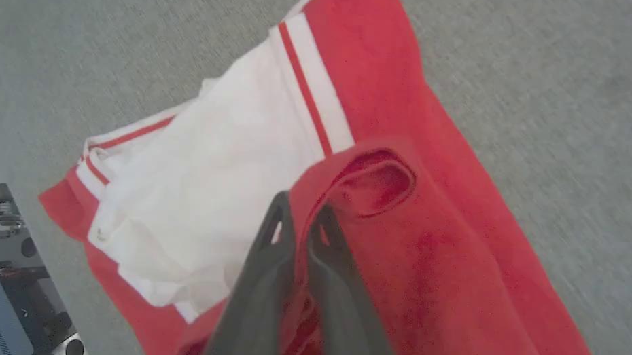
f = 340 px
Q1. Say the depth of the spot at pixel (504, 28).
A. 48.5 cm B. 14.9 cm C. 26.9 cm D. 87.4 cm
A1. B.

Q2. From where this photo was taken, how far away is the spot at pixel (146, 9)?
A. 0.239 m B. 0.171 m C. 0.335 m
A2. B.

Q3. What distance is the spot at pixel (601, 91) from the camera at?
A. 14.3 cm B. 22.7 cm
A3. A.

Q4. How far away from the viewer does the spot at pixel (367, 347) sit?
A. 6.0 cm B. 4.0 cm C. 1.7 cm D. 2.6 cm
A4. A.

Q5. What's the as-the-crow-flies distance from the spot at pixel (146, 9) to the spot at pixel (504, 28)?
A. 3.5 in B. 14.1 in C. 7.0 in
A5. C.

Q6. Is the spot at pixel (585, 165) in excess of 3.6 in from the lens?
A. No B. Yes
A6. B.

